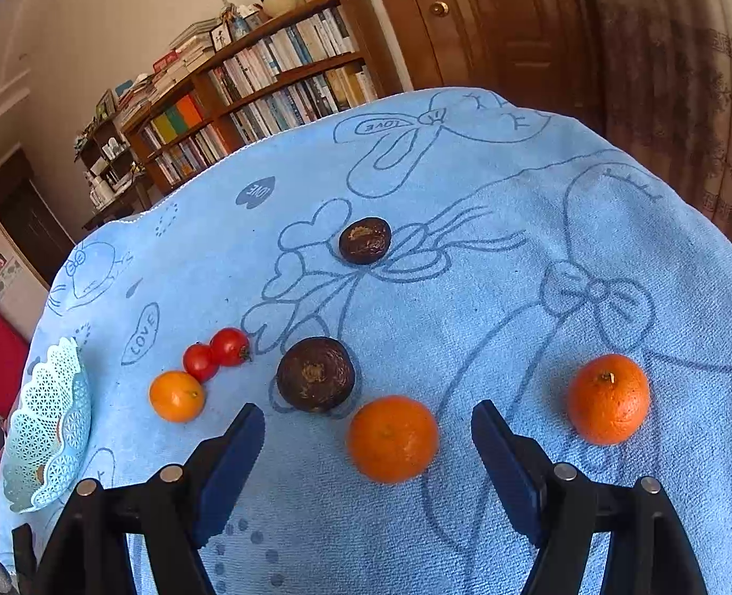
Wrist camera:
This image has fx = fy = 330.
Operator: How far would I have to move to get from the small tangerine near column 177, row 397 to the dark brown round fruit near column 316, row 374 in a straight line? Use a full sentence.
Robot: In the real scene, the small tangerine near column 177, row 397 and the dark brown round fruit near column 316, row 374 are separated by 102 mm, point to point.
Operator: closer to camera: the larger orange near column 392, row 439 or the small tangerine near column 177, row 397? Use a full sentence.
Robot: Checking the larger orange near column 392, row 439 against the small tangerine near column 177, row 397, the one with less depth is the larger orange.
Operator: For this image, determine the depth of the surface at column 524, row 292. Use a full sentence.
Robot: The estimated depth of the surface at column 524, row 292 from the camera is 177 mm.
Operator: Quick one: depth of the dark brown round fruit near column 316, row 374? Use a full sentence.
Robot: From the look of it, the dark brown round fruit near column 316, row 374 is 163 mm from the camera.
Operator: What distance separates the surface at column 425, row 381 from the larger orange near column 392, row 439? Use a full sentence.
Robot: The larger orange near column 392, row 439 lies at a distance from the surface at column 425, row 381 of about 49 mm.
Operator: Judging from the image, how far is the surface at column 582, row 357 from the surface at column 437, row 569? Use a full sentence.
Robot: The actual distance between the surface at column 582, row 357 and the surface at column 437, row 569 is close to 122 mm.
